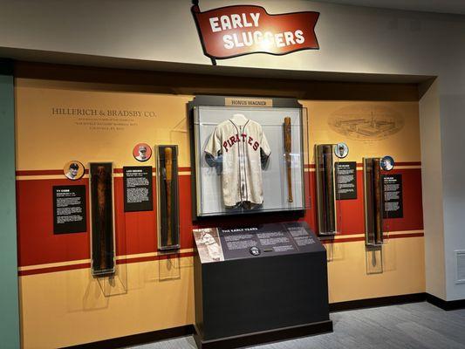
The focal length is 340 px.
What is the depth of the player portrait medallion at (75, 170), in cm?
305.3
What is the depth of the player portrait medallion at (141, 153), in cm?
326.6
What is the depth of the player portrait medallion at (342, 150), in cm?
385.4
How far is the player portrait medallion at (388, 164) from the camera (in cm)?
392.0
